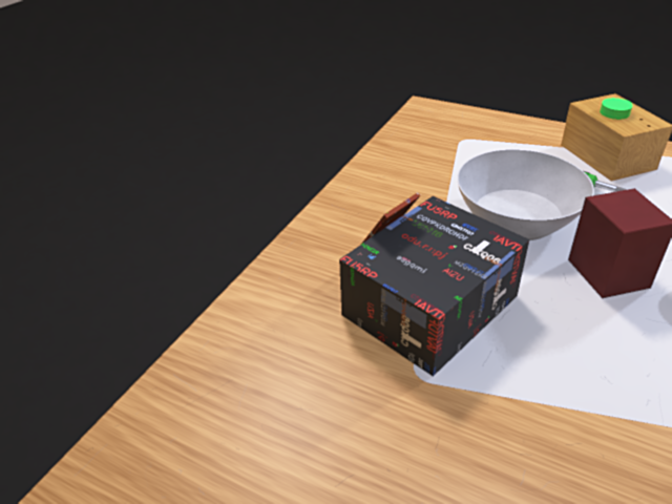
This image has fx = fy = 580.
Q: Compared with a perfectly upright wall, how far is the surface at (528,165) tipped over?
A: 28 degrees
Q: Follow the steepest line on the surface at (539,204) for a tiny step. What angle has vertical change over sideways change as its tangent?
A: 0 degrees
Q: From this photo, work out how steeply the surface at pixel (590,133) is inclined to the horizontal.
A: 90 degrees
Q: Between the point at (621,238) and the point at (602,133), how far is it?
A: 24 cm
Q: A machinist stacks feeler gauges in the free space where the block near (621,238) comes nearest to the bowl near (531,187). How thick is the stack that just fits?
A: 1 cm
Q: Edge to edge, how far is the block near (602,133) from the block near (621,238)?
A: 14 cm
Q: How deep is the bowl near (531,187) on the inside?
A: 4 cm
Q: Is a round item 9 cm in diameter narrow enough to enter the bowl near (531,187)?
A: yes
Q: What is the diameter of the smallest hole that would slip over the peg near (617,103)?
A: 3 cm
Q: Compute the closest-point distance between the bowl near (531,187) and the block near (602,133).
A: 8 cm
